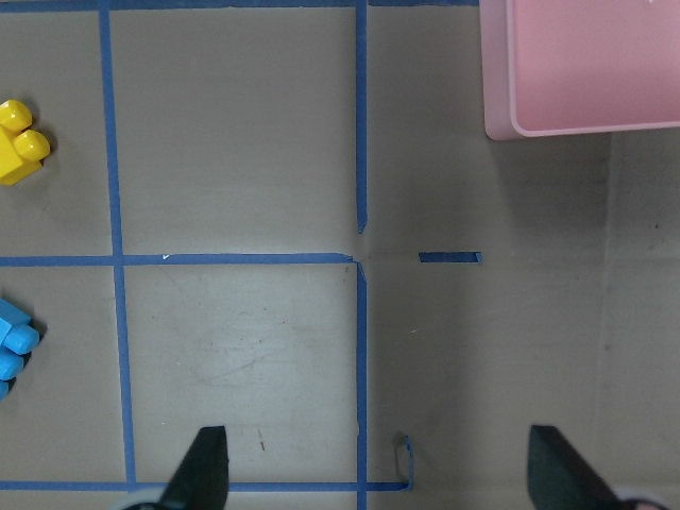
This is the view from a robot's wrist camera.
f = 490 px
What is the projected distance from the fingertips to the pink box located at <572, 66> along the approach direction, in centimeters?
Roughly 32.4 centimeters.
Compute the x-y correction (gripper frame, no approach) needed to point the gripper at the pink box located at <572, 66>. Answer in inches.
It's 7.8 inches to the right and 7.9 inches up in the gripper's frame.
